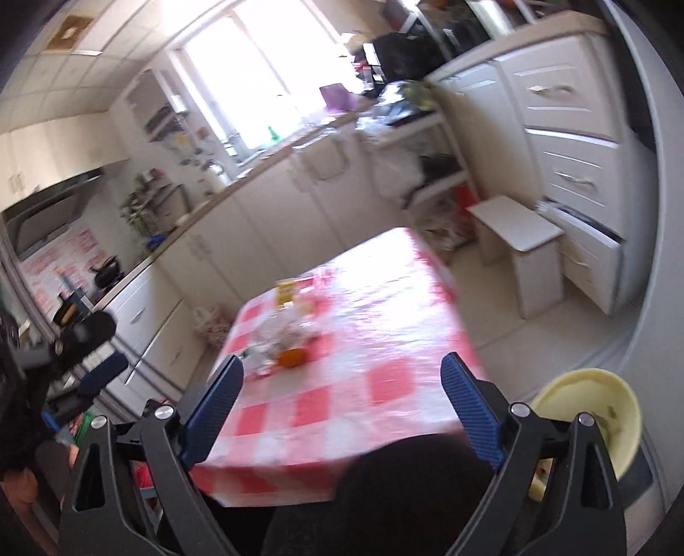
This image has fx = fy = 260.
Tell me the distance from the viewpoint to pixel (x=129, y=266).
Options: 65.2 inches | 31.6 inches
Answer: 65.2 inches
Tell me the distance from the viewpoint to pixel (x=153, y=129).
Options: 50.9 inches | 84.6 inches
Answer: 50.9 inches
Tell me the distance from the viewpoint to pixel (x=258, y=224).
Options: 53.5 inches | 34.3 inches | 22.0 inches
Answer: 53.5 inches
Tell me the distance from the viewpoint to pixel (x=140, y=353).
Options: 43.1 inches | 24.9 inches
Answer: 43.1 inches
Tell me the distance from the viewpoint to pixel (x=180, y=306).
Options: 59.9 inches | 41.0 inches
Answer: 59.9 inches
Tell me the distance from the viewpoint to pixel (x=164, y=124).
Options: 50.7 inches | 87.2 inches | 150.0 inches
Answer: 50.7 inches
